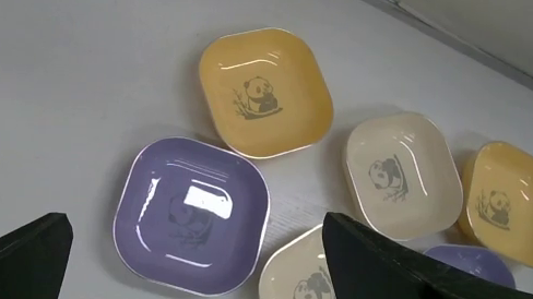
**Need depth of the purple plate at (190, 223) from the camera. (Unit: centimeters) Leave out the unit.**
43.9

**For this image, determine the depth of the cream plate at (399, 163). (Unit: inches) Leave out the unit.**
20.5

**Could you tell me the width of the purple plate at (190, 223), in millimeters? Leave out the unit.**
148

